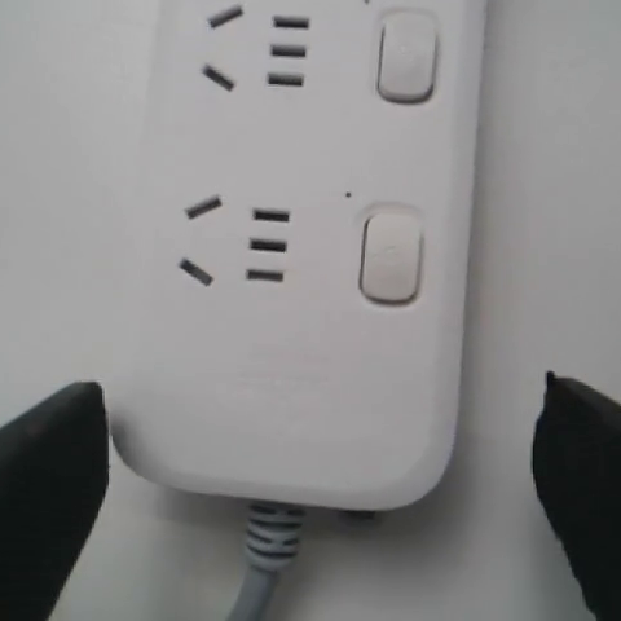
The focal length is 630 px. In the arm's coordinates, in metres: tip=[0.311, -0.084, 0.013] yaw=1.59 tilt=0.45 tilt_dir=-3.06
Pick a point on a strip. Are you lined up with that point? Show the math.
Strip: at (295, 337)
Spot straight below the gripper: (326, 449)
Offset right in the image ≈ -0.007 m
Offset up in the image ≈ 0.021 m
Image right, in the arm's axes = (cos(yaw), sin(yaw)) = (cos(1.59), sin(1.59)) = (-0.019, 1.000)
Image up, in the arm's axes = (-sin(yaw), cos(yaw)) = (-1.000, -0.019)
Move = offset right × image right + offset up × image up = -0.007 × (-0.019, 1.000) + 0.021 × (-1.000, -0.019) = (-0.021, -0.007) m
New position = tip + move = (0.311, -0.084) + (-0.021, -0.007) = (0.290, -0.091) m
Length of the move = √((-0.021)² + (-0.007)²) = 0.022 m
Lined up (within 0.02 m)? 0.022 ≥ 0.02, so no
